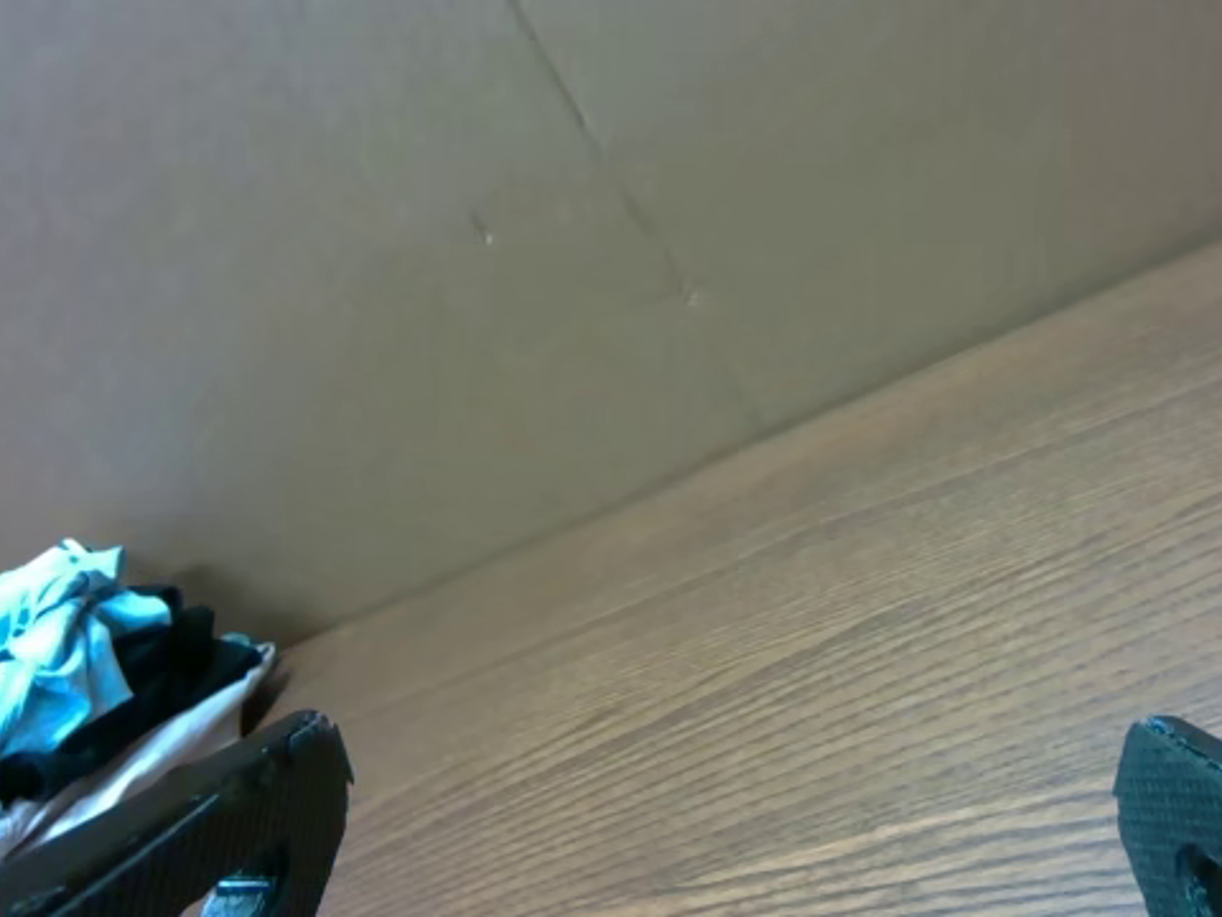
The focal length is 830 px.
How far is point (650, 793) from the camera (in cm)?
37.9
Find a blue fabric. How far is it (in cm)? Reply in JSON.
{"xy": [21, 673], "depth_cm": 53.5}
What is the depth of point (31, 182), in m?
0.563
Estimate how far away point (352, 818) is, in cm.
48.6
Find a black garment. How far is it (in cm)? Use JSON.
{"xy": [182, 663], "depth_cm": 64.4}
